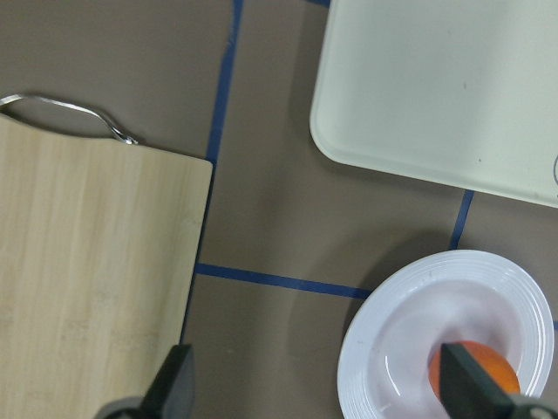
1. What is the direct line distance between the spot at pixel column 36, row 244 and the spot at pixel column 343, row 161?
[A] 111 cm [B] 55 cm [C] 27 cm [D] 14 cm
[C] 27 cm
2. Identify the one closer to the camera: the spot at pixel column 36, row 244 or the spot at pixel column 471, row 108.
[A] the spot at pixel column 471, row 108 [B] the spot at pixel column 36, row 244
[B] the spot at pixel column 36, row 244
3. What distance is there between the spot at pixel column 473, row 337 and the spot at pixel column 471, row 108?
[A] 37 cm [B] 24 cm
[B] 24 cm
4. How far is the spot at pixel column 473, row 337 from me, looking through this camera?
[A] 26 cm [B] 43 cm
[B] 43 cm
